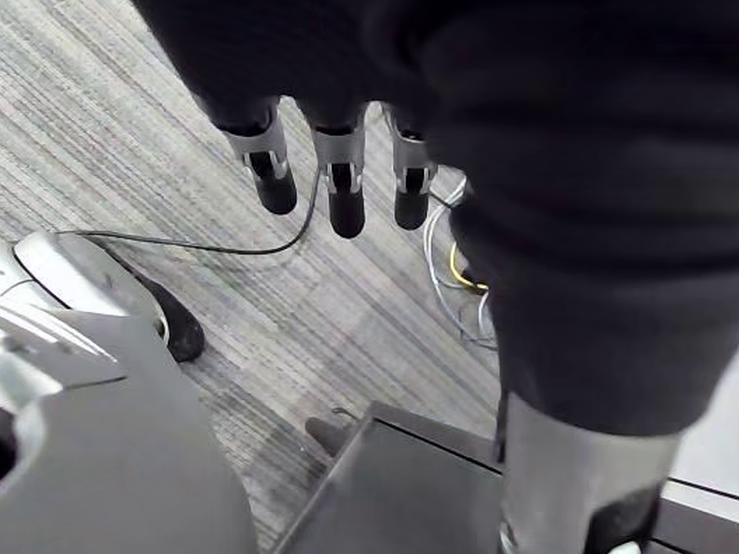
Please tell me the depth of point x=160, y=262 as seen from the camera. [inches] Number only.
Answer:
22.3
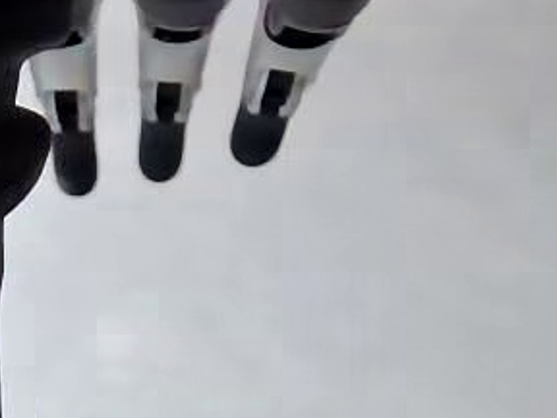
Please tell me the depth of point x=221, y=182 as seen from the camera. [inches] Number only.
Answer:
23.4
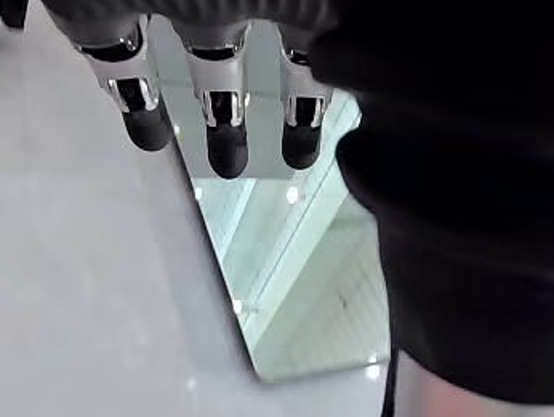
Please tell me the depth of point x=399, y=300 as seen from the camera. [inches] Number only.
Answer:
2.7
